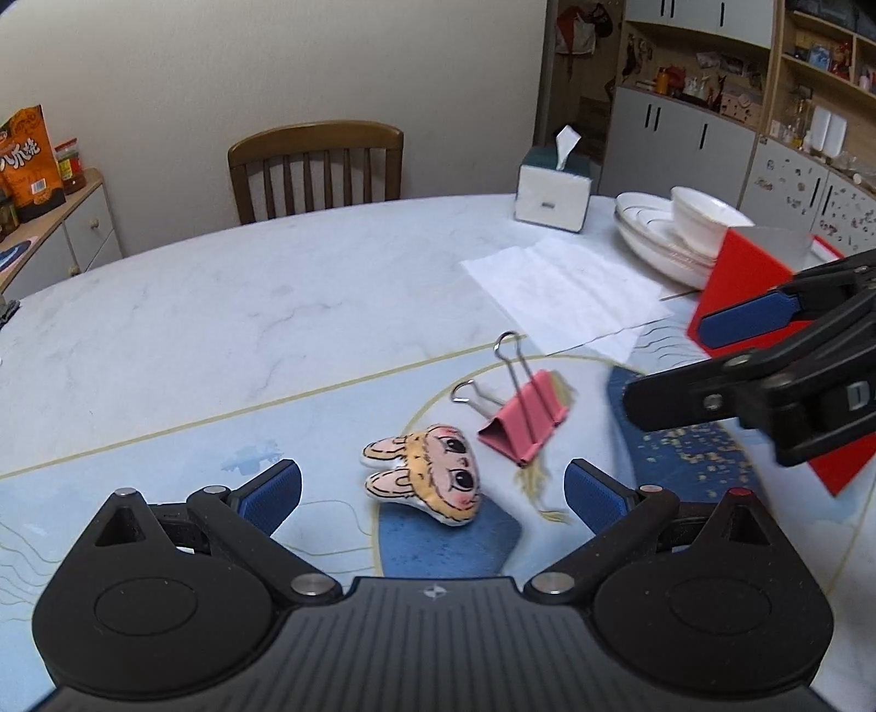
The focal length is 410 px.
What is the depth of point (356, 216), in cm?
47.0
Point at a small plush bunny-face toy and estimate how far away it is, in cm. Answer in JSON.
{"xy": [436, 478], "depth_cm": 18.1}
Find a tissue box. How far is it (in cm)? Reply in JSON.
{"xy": [552, 196], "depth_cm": 44.8}
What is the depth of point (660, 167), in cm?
189.7
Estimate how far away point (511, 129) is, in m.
1.150
